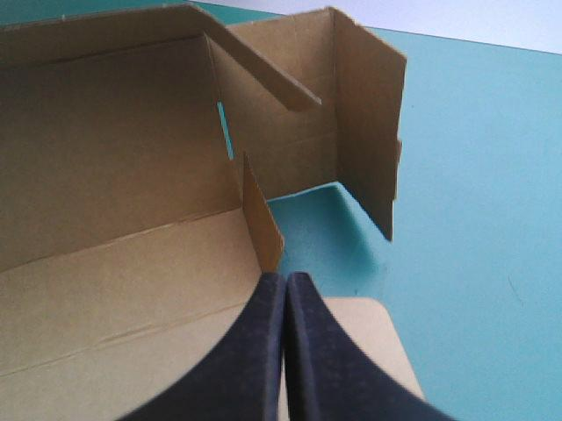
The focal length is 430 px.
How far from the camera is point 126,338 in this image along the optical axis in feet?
1.215

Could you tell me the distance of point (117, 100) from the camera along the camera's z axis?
33.9cm

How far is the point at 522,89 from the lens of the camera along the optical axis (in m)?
0.548

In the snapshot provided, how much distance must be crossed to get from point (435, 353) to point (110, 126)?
33.0cm

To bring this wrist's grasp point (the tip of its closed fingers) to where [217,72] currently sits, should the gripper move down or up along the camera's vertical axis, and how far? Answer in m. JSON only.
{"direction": "up", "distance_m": 0.127}

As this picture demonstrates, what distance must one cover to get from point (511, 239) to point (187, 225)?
1.054 feet

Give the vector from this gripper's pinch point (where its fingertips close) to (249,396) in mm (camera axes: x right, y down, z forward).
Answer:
(-6, -2, -58)

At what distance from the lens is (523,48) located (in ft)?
1.946

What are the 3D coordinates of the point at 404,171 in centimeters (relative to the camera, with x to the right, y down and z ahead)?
(13.6, -2.1, 47.7)

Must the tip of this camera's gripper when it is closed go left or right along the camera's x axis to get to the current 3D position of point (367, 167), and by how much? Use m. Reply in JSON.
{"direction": "right", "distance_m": 0.078}

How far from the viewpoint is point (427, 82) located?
1.823 feet

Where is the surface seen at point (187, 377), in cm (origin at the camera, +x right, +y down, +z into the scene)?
(-1.5, 3.0, 7.1)

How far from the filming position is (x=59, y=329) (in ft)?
1.228

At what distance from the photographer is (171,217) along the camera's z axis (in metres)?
0.432

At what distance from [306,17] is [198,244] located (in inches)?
8.98

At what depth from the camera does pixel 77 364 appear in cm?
35.9

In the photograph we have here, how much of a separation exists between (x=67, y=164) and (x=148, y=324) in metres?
0.152

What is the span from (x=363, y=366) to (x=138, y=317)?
0.344 m

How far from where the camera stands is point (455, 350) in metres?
0.374

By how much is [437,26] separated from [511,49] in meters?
0.102

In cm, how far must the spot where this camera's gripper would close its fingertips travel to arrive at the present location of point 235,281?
28.6

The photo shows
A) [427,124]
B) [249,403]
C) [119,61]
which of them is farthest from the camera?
[427,124]

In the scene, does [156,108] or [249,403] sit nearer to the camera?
[249,403]

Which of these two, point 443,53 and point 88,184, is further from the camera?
point 443,53

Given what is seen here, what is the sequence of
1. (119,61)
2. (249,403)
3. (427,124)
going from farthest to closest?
(427,124)
(119,61)
(249,403)

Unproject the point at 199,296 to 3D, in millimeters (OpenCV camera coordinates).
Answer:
(-72, 96, 392)
